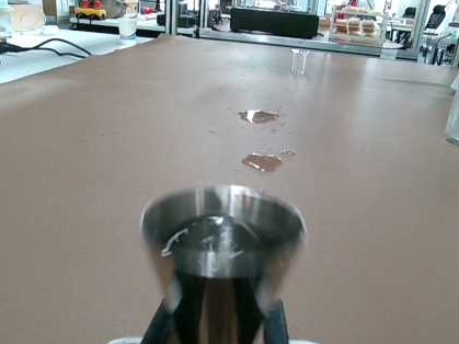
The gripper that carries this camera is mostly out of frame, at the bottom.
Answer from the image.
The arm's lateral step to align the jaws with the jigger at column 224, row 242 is 0.4 cm to the right.
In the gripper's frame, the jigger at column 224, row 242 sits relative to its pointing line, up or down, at 4.8 cm up.
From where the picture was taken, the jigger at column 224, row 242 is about 11.7 cm away.
